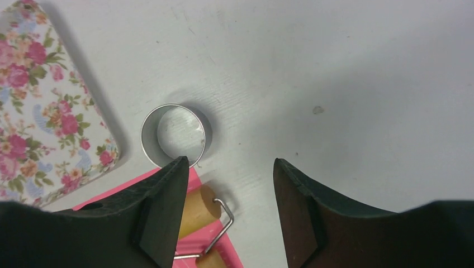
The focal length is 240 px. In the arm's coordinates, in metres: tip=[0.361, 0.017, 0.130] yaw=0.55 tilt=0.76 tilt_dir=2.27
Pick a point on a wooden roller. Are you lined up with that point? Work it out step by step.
Wooden roller: pixel (201, 211)
Spot straight below the gripper: (247, 137)
Error right in the picture ≈ -0.042 m
Error up in the picture ≈ -0.073 m
Picture right, in the arm's axes = (cos(yaw), sin(yaw)) = (cos(0.55), sin(0.55)) = (0.853, 0.523)
Picture up, in the arm's axes = (-sin(yaw), cos(yaw)) = (-0.523, 0.853)
Move = error right × picture right + error up × picture up = -0.042 × (0.853, 0.523) + (-0.073) × (-0.523, 0.853) = (0.002, -0.084) m
Target = tip + move = (0.361, 0.017) + (0.002, -0.084) = (0.363, -0.067) m
Length of the move = √(0.002² + (-0.084)²) = 0.084 m
Lined up (within 0.02 m)? 0.084 ≥ 0.02, so no
